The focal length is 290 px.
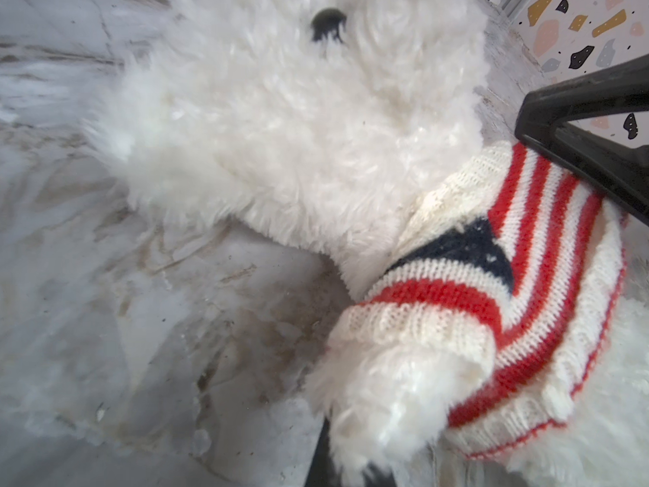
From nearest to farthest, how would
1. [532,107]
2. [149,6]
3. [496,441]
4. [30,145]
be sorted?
1. [496,441]
2. [532,107]
3. [30,145]
4. [149,6]

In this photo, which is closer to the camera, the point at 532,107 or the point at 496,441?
the point at 496,441

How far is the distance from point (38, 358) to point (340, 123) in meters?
0.135

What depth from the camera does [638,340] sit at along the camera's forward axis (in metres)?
0.120

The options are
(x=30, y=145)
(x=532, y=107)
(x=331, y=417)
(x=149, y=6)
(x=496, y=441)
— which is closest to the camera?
(x=331, y=417)

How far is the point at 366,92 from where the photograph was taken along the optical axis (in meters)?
0.115

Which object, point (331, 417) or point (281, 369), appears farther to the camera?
point (281, 369)

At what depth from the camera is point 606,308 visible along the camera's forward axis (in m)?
0.104

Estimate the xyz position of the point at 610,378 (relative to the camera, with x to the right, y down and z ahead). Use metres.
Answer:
(0.124, 0.054, 0.114)

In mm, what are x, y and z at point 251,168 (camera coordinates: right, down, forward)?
(-27, -26, 115)

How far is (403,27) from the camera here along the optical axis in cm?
10.8

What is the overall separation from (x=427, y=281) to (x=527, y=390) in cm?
5.3

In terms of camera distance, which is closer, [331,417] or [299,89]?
[331,417]

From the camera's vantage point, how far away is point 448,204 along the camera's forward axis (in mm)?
108

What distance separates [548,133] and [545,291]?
6.6cm

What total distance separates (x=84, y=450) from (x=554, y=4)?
930 millimetres

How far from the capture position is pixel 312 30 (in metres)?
0.116

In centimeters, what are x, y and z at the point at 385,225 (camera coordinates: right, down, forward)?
(2.5, -0.6, 11.5)

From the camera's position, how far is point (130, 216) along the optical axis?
144 millimetres

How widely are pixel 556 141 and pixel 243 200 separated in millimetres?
137

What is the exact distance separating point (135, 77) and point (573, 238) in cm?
18.1

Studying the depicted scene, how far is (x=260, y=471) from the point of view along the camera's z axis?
119 mm

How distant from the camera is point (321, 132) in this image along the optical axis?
0.115 m
